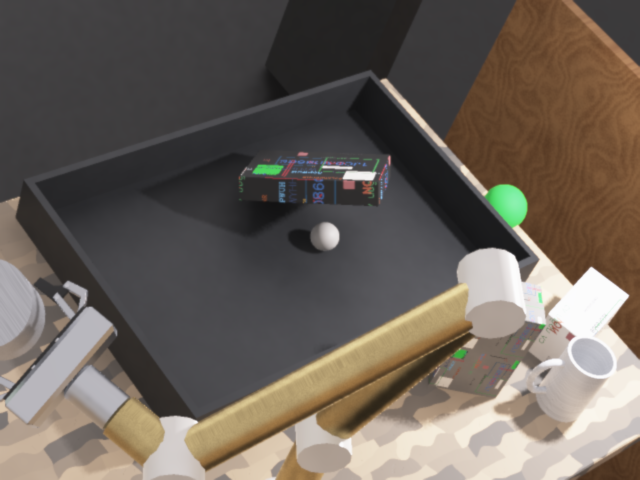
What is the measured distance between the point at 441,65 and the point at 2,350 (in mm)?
2658

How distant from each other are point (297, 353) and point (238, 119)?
36.3 centimetres

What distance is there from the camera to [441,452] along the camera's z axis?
1848 mm

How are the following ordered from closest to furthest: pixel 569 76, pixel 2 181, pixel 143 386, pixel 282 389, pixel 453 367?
pixel 282 389
pixel 143 386
pixel 453 367
pixel 569 76
pixel 2 181

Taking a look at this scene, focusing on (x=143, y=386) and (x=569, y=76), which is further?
(x=569, y=76)

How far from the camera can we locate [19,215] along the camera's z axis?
1.876 metres

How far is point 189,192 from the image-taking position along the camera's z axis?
2.006 metres

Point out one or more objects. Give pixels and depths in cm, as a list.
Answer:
- box [578, 315]: 196.6 cm
- mug [573, 378]: 188.2 cm

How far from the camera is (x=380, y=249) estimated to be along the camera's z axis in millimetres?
2046

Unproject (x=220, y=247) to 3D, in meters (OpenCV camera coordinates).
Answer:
(-0.135, 0.010, 1.958)

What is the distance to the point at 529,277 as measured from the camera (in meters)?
2.104

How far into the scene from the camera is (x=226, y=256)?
195.0 centimetres

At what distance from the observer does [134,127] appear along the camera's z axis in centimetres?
339.2

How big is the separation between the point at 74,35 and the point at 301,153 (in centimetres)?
164.3

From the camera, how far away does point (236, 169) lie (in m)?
2.063

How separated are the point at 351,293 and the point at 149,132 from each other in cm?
152.4

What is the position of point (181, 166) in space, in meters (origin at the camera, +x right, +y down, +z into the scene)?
(-0.195, -0.104, 2.031)

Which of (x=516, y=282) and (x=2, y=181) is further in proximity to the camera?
(x=2, y=181)
